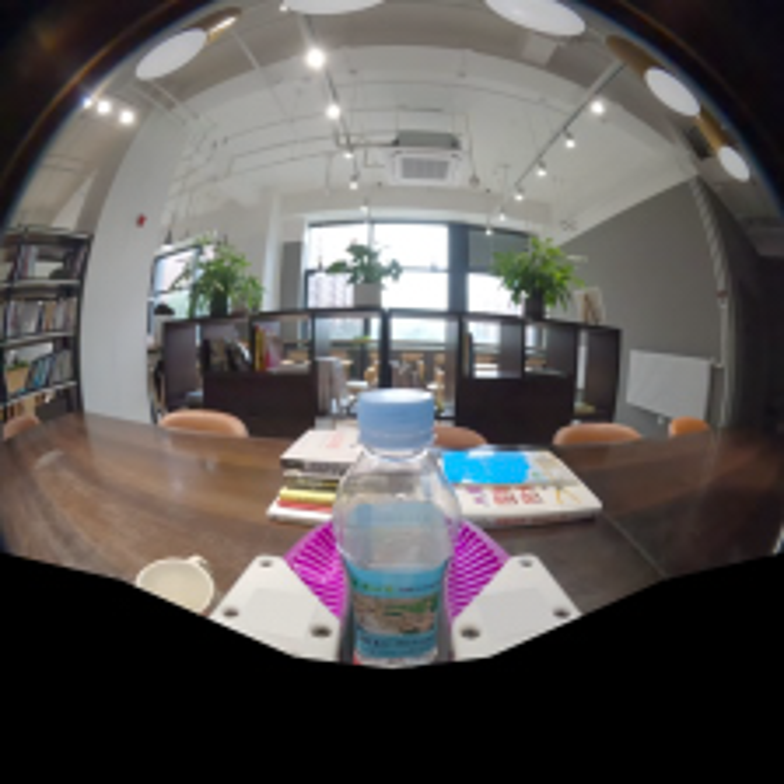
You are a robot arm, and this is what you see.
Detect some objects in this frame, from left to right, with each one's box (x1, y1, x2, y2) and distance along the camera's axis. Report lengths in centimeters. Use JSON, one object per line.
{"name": "white mug", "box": [136, 556, 214, 612], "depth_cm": 17.3}
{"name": "orange chair", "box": [158, 410, 248, 438], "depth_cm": 88.6}
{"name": "green potted plant", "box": [172, 242, 262, 318], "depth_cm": 158.4}
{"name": "book", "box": [280, 430, 360, 476], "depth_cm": 53.5}
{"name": "green potted plant", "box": [326, 242, 402, 308], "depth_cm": 171.4}
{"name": "ceiling air conditioner", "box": [388, 130, 462, 186], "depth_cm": 272.2}
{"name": "orange chair", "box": [434, 424, 486, 452], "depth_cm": 84.2}
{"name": "green potted plant", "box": [494, 238, 584, 318], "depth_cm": 157.8}
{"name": "orange chair", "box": [553, 424, 640, 444], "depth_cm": 84.6}

